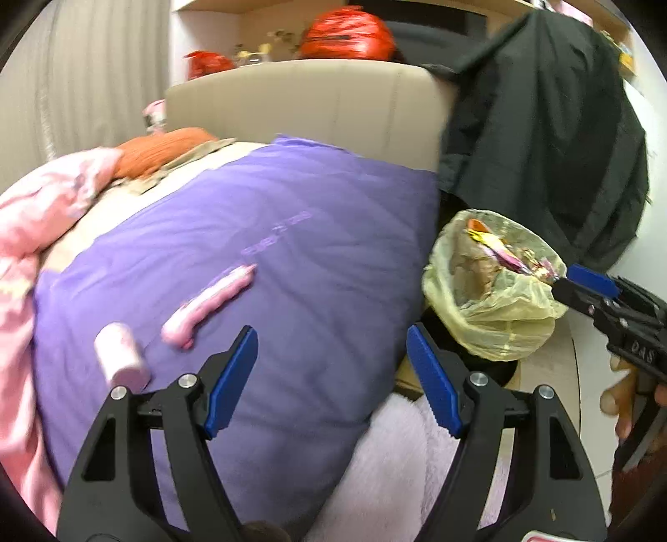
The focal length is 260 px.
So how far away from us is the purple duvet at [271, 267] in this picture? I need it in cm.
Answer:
It's roughly 34.8 cm from the lens.
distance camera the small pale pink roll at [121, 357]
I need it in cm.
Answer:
The small pale pink roll at [121, 357] sits about 18.3 cm away.
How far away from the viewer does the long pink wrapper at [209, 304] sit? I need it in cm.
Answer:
Roughly 27.3 cm.
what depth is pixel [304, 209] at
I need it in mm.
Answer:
Pixel [304, 209] sits about 476 mm away.
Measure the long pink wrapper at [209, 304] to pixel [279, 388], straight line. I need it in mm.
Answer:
Close to 129 mm.
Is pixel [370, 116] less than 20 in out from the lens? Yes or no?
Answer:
No.
